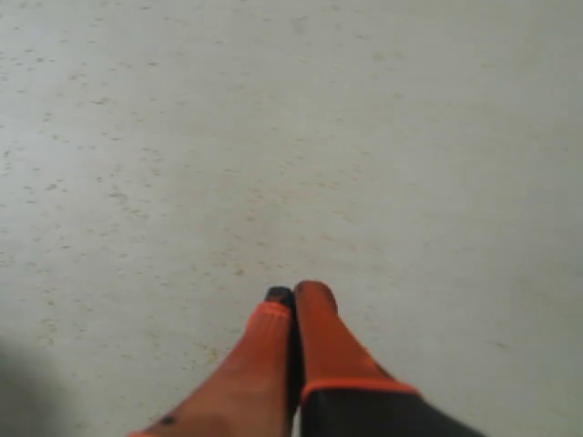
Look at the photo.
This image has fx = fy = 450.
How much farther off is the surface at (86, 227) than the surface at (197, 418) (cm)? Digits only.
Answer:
21.9
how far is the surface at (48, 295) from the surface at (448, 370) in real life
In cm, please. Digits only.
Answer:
25.3
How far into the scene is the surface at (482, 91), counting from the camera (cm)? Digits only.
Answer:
26.0
